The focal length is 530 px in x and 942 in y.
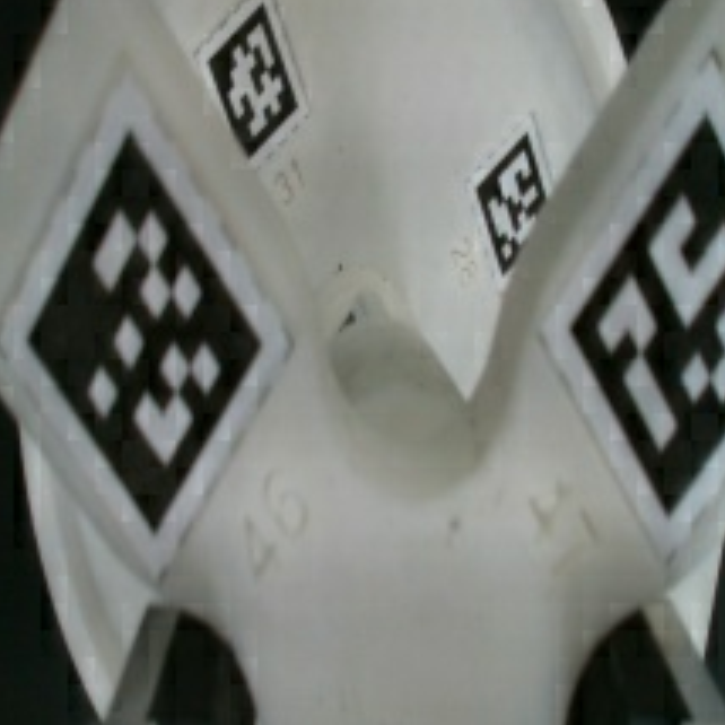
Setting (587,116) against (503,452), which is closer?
(503,452)

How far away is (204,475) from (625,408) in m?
0.050

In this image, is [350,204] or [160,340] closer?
[160,340]

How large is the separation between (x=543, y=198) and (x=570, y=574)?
0.127 meters

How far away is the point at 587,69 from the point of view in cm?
17.1

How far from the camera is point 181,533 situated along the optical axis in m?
0.068

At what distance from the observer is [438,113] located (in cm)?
17.4

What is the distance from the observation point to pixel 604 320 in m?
0.061

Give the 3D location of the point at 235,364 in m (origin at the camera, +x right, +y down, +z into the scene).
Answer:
(-0.015, 0.000, 0.063)

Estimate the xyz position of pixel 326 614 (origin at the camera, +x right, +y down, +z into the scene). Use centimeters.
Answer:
(-0.5, 1.9, 7.0)

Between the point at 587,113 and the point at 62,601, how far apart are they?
18.9cm

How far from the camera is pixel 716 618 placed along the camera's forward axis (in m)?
0.211

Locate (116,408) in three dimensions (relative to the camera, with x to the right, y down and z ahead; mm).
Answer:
(-29, 3, 64)

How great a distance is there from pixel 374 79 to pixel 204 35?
0.172 feet

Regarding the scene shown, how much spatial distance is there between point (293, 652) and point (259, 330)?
0.026 m

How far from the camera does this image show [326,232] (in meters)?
0.176

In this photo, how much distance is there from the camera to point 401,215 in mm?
178

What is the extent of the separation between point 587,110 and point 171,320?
156mm

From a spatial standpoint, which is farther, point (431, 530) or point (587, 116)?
point (587, 116)

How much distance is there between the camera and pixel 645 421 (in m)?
0.063

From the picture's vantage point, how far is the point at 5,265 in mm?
60
